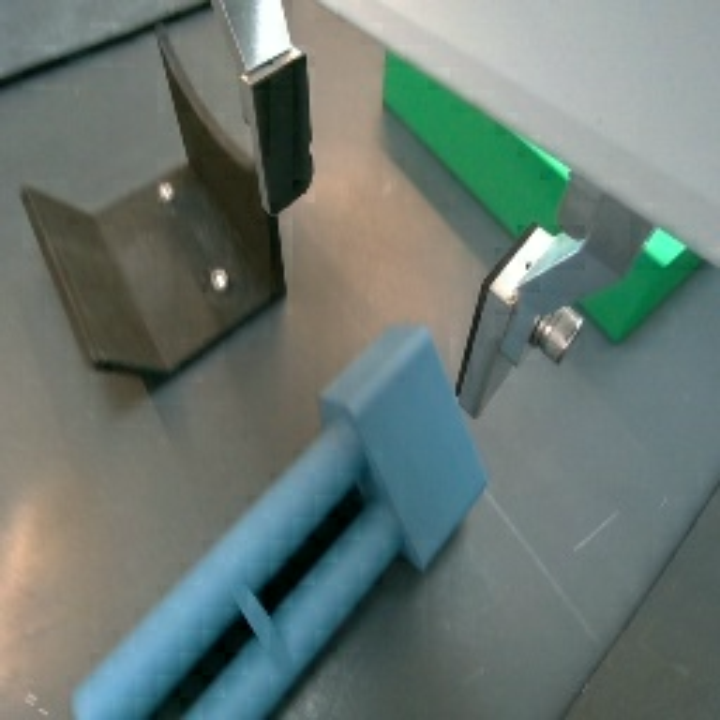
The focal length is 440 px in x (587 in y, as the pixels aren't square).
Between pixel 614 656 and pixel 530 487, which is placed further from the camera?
pixel 530 487

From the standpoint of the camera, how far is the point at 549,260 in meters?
0.10

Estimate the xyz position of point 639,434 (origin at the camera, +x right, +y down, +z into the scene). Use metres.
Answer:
(0.152, 0.030, 0.230)

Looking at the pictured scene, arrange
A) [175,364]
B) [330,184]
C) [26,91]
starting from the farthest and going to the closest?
[26,91]
[330,184]
[175,364]

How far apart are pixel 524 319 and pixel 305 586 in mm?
111

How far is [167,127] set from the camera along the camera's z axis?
0.34 m

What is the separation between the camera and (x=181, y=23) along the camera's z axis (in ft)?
1.36

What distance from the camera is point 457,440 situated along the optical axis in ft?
0.59

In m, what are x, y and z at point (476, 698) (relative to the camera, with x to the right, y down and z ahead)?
(0.050, 0.103, 0.176)

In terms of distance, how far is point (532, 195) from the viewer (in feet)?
0.88

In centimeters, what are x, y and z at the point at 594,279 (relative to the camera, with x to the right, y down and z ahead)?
(5.4, -1.3, 9.7)

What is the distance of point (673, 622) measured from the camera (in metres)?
0.17

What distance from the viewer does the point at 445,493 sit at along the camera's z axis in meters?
0.18

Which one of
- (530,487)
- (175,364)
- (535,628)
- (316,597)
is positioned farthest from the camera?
(175,364)

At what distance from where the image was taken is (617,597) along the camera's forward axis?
0.19 metres

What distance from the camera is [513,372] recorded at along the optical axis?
0.24 metres

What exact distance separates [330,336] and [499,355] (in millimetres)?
144

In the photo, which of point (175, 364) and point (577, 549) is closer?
point (577, 549)

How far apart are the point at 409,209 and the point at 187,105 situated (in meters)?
0.15

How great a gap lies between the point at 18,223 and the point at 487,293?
324mm

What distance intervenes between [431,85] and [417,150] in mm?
37

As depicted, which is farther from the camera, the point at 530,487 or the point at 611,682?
the point at 530,487

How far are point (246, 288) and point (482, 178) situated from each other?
0.17m
